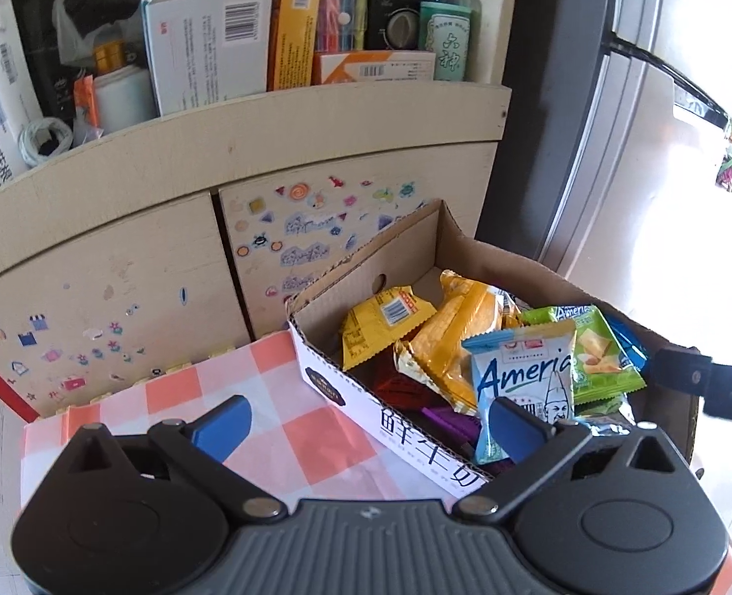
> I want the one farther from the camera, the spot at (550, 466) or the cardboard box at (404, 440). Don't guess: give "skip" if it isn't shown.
cardboard box at (404, 440)
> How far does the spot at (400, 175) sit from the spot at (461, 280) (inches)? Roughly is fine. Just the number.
4
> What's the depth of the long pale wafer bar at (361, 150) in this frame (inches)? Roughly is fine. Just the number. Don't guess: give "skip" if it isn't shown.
skip
